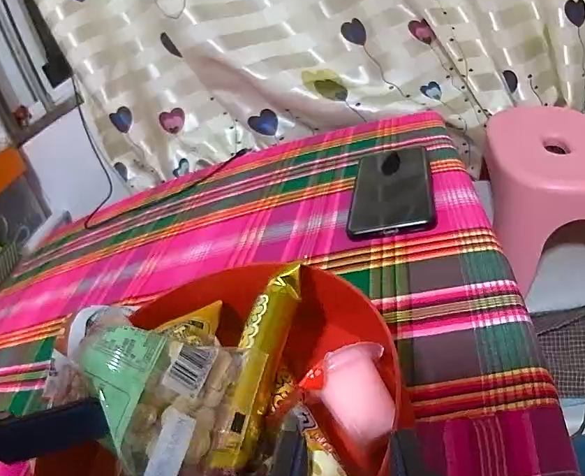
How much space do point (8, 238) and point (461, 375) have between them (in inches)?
38.07

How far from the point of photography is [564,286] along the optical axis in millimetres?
500

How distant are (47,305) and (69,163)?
505 millimetres

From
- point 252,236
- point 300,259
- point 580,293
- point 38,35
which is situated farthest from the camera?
point 38,35

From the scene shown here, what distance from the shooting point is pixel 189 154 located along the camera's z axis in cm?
76.0

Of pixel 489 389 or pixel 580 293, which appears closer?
pixel 489 389

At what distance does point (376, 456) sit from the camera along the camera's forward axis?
168 millimetres

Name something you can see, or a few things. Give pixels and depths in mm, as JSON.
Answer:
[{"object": "bag", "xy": [165, 388], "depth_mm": 168}, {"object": "pink stool", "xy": [563, 199], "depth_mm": 425}, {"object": "black phone", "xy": [392, 192], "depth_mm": 388}]

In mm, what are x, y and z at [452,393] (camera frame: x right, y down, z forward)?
(84, 80, 204)

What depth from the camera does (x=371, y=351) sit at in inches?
7.57

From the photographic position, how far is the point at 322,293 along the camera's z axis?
0.25m

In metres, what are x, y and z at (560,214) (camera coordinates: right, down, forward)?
(0.309, -0.042, 0.435)

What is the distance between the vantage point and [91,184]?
0.91 metres

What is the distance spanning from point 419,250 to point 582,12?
0.52m

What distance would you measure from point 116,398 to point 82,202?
907 millimetres

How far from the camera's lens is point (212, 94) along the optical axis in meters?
0.73

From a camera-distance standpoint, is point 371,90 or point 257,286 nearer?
point 257,286

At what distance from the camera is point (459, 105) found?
0.66 metres
